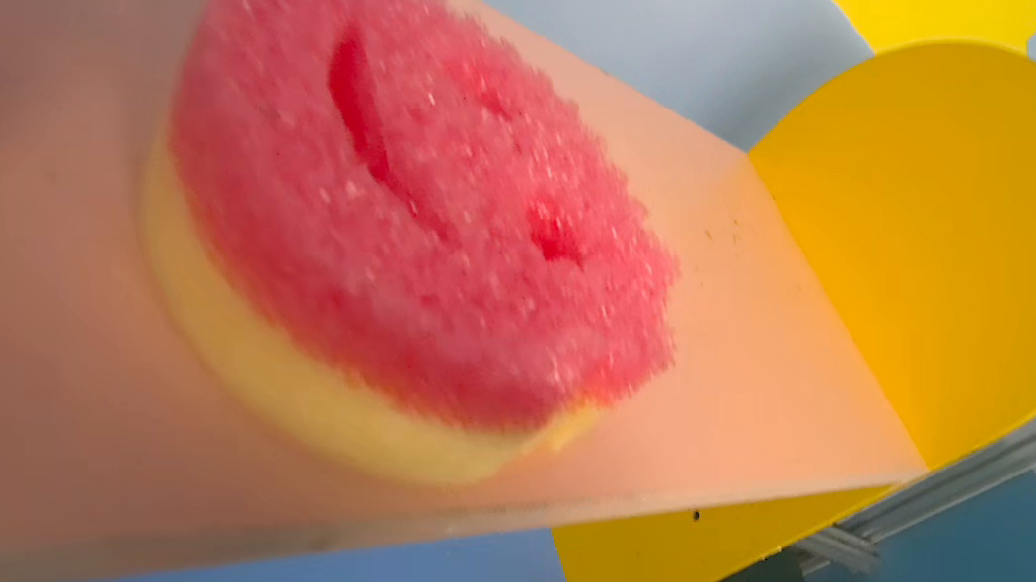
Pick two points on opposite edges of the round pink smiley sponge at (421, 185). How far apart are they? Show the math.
Actual span ≈ 9.1 cm
Edge pixels: (200, 352), (552, 88)
Span in pixels = √((552 − 200)² + (352 − 88)²) = 440 px
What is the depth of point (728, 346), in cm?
24.9
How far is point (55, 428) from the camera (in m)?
0.092
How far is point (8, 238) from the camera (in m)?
0.101
